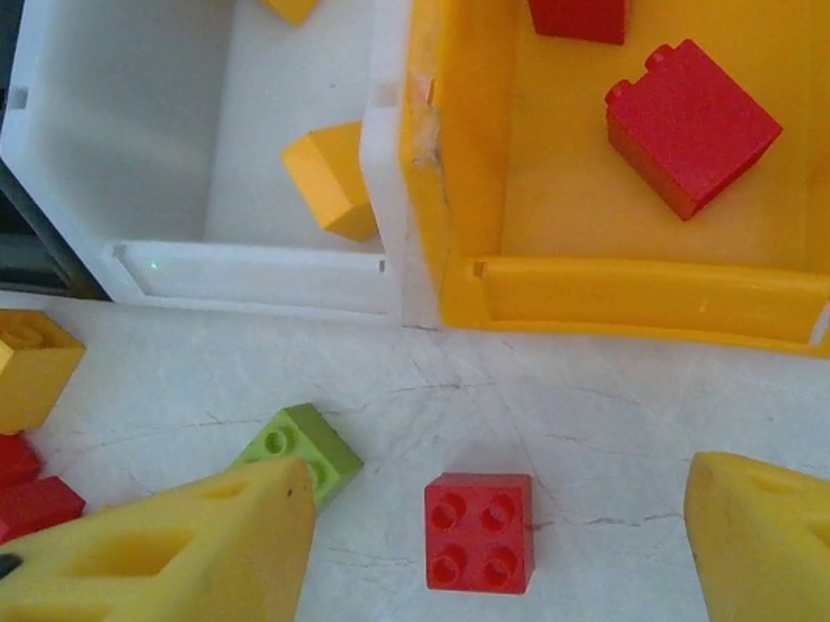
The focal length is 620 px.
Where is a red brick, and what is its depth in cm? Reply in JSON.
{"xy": [481, 532], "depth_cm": 18.9}
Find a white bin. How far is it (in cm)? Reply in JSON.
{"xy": [169, 114], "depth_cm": 22.0}
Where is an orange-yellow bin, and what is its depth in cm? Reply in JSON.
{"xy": [651, 292], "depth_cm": 16.4}
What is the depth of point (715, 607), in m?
0.083
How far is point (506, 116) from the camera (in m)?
0.209
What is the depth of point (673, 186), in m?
0.179
